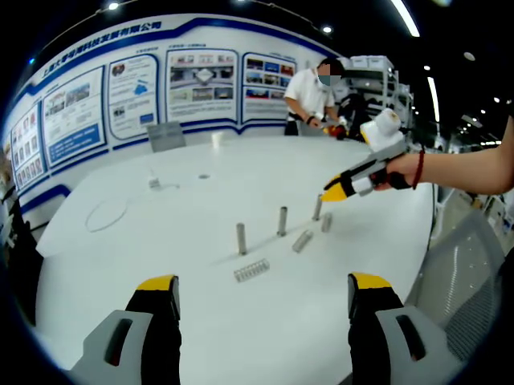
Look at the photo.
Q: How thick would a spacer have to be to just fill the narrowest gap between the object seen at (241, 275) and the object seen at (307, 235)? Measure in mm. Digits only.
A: 49
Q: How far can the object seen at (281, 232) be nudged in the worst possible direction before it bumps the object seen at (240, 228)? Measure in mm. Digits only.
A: 69
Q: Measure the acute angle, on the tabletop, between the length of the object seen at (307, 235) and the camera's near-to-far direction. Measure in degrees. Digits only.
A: 41
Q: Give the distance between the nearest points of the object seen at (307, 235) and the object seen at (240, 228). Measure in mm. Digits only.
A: 76
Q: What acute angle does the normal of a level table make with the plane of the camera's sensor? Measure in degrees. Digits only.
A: 28
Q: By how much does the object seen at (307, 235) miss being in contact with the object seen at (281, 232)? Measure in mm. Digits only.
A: 29
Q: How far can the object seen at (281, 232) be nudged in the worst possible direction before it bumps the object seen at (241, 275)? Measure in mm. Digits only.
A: 68
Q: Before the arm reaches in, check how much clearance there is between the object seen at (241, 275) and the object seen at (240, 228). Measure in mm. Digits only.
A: 28
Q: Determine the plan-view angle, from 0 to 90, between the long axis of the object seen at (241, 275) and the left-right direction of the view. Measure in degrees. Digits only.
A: 30
